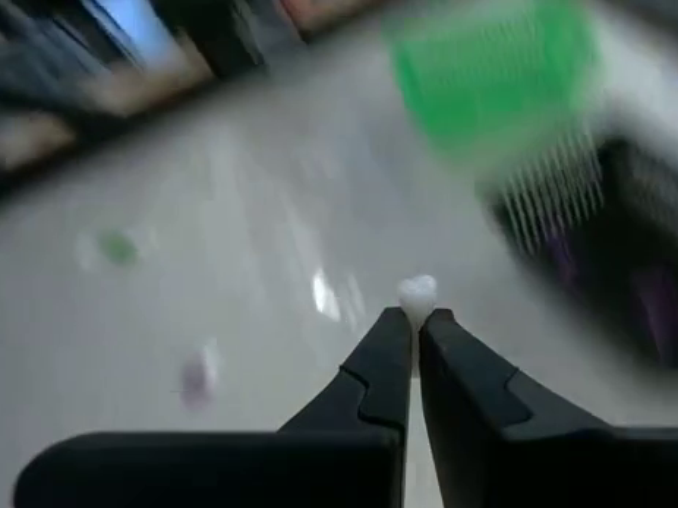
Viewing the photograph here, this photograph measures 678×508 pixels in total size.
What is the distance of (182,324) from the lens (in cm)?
38.8

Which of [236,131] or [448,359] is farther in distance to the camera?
[236,131]

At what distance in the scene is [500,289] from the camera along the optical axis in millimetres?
311

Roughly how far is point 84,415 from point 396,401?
1.235 ft

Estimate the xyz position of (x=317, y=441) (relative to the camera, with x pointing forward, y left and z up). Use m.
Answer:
(0.036, 0.002, -0.014)

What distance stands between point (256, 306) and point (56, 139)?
0.423 meters

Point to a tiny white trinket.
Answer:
(416, 292)

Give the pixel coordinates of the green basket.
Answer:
(500, 68)

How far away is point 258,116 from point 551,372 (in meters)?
0.399

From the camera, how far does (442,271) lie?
334mm

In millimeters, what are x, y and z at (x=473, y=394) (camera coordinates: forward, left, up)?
(67, -19, -20)

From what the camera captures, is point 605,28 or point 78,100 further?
point 78,100

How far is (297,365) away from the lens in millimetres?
331

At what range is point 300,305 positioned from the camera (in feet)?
1.178

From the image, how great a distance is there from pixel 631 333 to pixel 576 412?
24.6 centimetres

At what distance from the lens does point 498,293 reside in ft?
1.014

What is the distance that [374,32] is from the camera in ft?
1.802

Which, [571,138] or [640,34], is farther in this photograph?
[640,34]

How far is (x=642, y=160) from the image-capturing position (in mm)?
283
